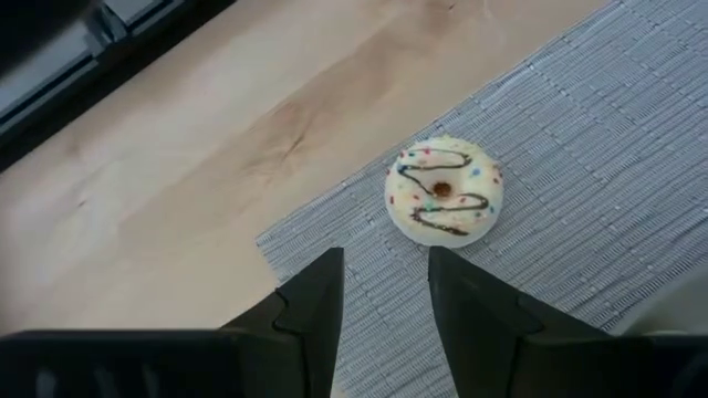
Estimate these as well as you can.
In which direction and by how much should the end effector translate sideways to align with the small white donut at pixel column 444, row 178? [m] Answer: right by 0.026 metres
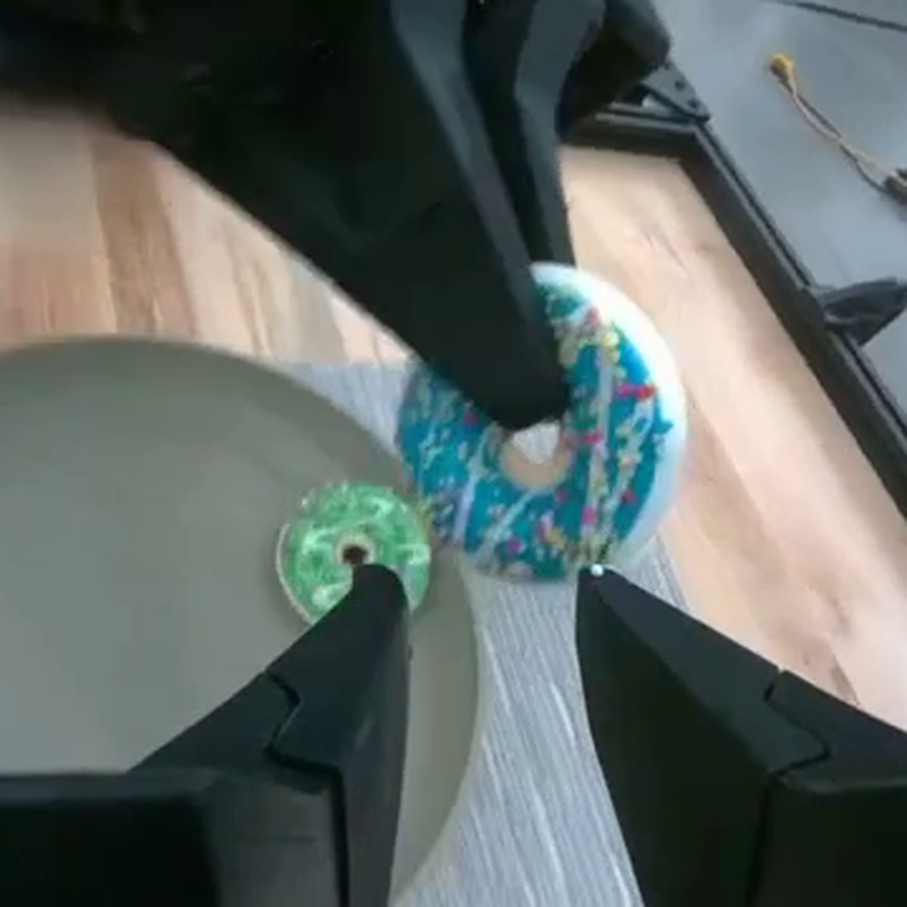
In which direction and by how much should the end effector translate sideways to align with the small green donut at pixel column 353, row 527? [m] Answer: left by 0.031 metres
